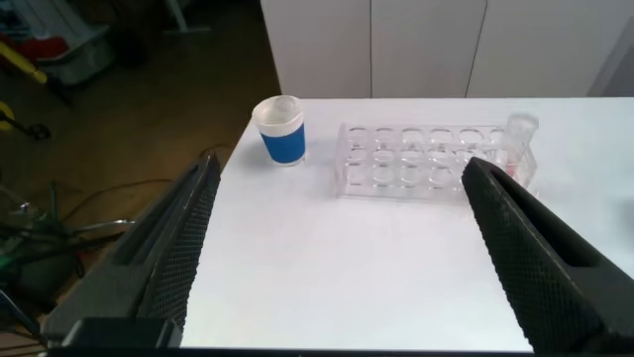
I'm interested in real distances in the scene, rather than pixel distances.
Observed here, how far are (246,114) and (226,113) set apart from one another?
0.14 meters

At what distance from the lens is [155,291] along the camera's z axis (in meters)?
0.07

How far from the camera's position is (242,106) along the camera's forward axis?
6.884ft

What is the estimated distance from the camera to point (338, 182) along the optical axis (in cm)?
46.2

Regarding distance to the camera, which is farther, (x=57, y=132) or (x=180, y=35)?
(x=180, y=35)

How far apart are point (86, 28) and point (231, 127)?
83.28 inches

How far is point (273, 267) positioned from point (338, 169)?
6.09 inches

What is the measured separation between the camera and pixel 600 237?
14.40 inches

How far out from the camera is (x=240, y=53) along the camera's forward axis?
8.690 feet

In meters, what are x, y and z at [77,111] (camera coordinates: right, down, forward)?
(-1.765, -0.499, 2.398)

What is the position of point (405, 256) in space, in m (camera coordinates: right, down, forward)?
(0.114, 0.095, 0.385)

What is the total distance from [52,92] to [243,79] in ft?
4.87

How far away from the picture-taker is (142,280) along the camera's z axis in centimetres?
6.9

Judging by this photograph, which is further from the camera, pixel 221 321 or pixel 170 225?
pixel 221 321

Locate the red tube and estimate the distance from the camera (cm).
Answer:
[520, 149], 36.5 cm

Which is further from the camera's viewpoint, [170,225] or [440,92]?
[440,92]

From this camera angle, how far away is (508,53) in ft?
3.62

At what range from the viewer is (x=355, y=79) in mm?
1352
